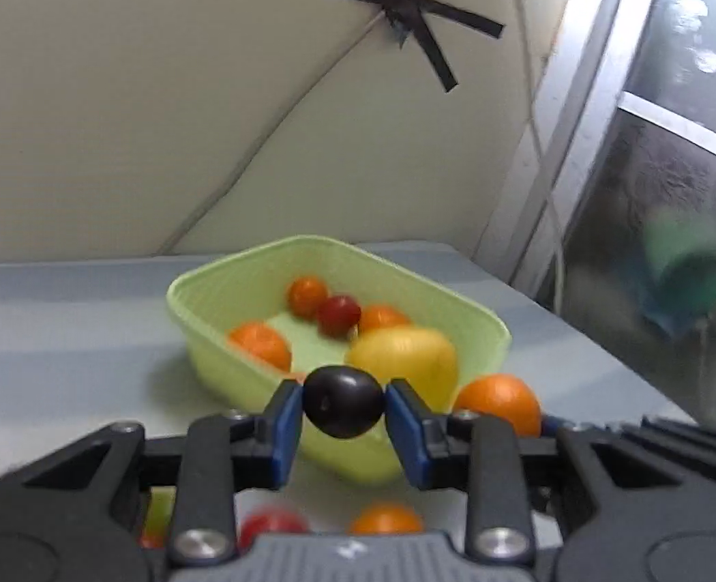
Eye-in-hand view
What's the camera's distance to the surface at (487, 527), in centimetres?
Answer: ~6.4 cm
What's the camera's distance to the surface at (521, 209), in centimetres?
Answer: ~61.6 cm
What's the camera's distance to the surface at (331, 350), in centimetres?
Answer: ~34.4 cm
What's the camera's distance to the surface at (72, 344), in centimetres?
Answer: ~27.2 cm
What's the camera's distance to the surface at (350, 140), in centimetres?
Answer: ~46.4 cm
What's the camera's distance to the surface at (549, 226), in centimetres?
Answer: ~62.6 cm
